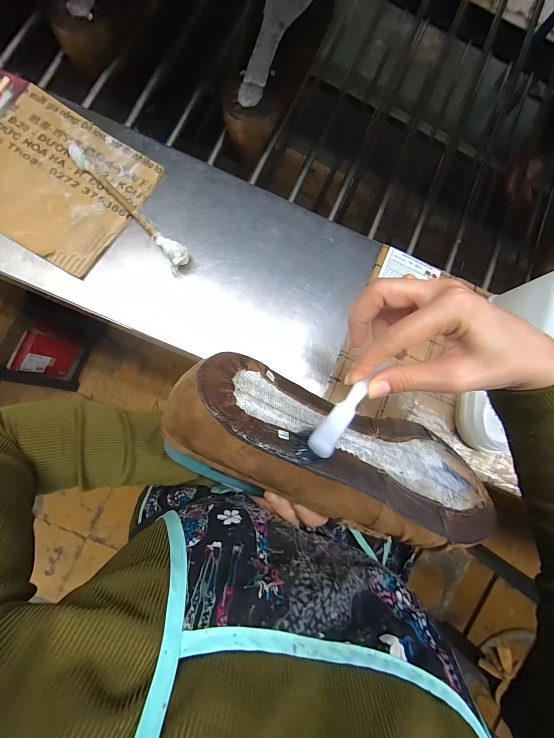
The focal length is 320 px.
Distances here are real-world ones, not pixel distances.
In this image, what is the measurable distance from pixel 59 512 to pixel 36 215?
3.342ft

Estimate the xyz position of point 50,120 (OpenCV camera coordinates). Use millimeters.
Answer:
(-280, -307, 391)

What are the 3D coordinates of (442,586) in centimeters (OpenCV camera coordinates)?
(60.2, 78.8, 114.5)

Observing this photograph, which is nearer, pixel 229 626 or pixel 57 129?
pixel 229 626

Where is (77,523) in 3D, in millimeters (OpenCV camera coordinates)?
(-659, 509, 1040)

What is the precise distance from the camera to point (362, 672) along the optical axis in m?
0.154

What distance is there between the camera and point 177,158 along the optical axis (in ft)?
1.337

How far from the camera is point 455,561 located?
45.02 inches

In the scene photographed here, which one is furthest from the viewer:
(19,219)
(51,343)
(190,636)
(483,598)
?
(483,598)

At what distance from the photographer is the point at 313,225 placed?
1.348 feet

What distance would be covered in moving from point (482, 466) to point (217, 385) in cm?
38.2

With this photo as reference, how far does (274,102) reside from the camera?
1.404 feet

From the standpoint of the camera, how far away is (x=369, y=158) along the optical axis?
33.02 inches

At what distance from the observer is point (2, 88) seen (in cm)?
39.7

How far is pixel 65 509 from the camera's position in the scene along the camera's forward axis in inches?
40.74

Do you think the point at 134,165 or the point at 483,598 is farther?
the point at 483,598

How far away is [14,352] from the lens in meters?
0.806

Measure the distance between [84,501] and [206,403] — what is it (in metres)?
1.155

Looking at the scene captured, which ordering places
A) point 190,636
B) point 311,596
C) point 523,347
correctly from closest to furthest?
point 190,636
point 311,596
point 523,347

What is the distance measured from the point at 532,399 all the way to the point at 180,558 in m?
0.236

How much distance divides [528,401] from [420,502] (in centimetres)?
9.8

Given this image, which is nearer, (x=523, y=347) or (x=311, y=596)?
(x=311, y=596)

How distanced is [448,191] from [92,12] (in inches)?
34.26
